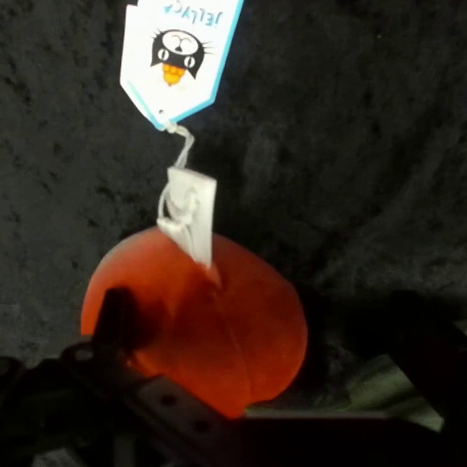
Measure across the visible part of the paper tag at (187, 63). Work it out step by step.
Physical size: about 3.7 cm
Opposite edges: (122, 57), (224, 67)
Apparent size = sqrt((224 - 122)^2 + (67 - 57)^2) = 102 px
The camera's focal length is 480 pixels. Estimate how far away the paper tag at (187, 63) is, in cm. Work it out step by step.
Depth = focal length * physical size / apparent size = 480 * 3.7 / 102 = 17.4 cm
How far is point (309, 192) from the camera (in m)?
0.196
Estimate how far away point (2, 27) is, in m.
0.173
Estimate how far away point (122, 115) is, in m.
0.185
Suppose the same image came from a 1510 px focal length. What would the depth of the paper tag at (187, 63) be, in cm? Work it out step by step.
Depth = focal length * physical size / apparent size = 1510 * 3.7 / 102 = 54.8 cm
